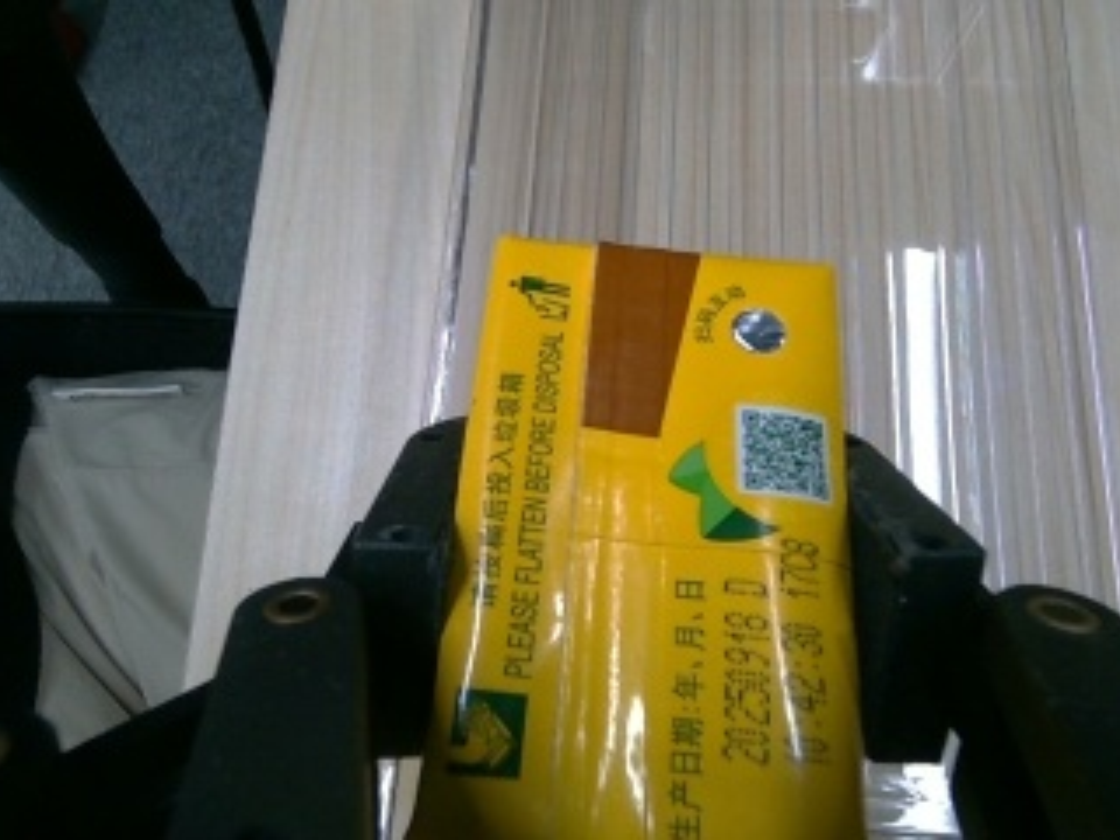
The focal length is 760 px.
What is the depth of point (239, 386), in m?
0.207
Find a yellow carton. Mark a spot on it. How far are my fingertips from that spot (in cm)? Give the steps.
Where the fingertips would meet: at (615, 464), depth: about 11.2 cm
Yellow carton: at (645, 701), depth: about 7.1 cm
Ahead = object depth - fingertip depth = 7.1 - 11.2 = -4.1 cm
Right of the fingertips: about 0.0 cm
Down from the fingertips: about 2.0 cm
Distance = sqrt(ahead^2 + right^2 + down^2) = sqrt((-4.1)^2 + 0.0^2 + 2.0^2) = 4.6 cm
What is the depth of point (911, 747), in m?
0.075
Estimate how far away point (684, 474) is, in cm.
7.9
